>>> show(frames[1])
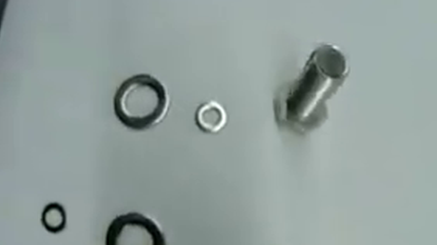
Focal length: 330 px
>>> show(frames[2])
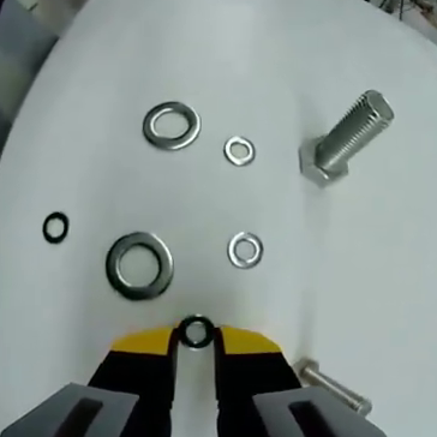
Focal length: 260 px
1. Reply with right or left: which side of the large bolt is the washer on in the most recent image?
left
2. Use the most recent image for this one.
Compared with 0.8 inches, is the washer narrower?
nope
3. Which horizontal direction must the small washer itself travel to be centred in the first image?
right
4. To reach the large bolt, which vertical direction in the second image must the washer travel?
up
